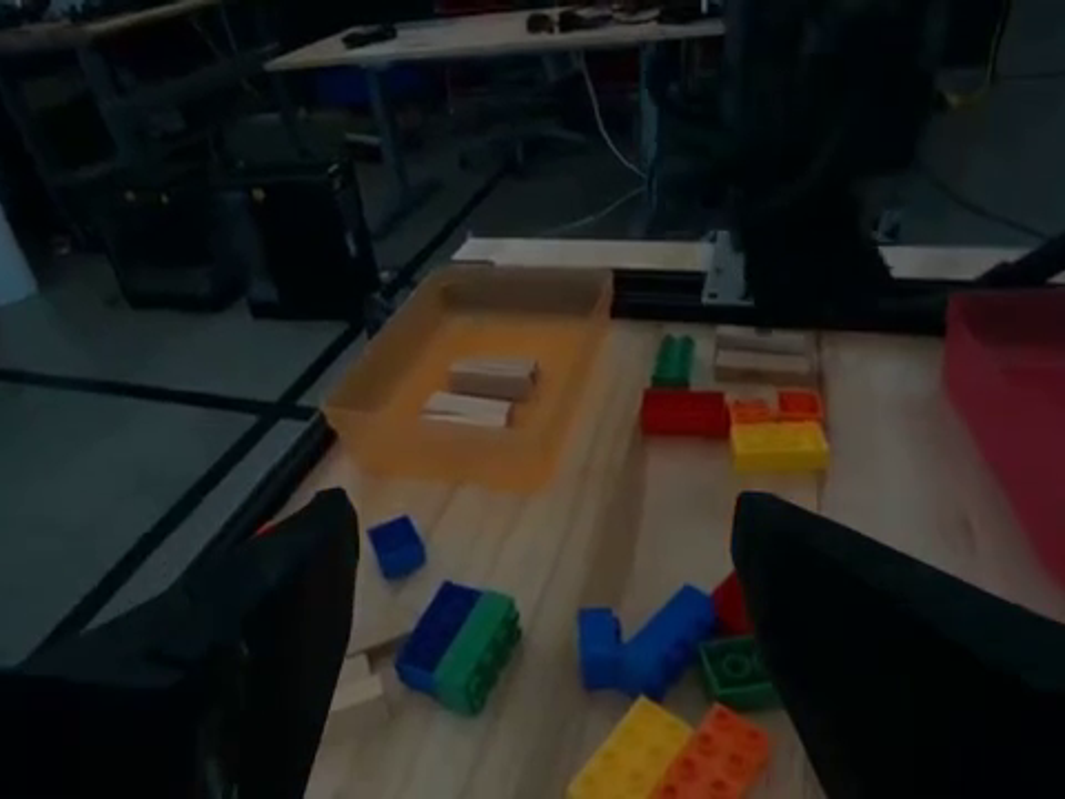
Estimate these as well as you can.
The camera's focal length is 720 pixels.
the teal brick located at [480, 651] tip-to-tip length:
6.8 centimetres
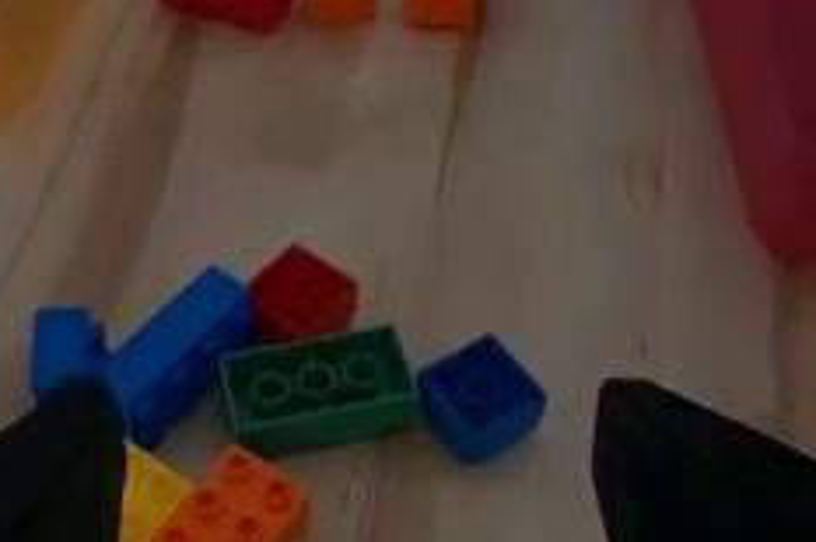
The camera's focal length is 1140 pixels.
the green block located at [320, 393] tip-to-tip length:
6.5 centimetres
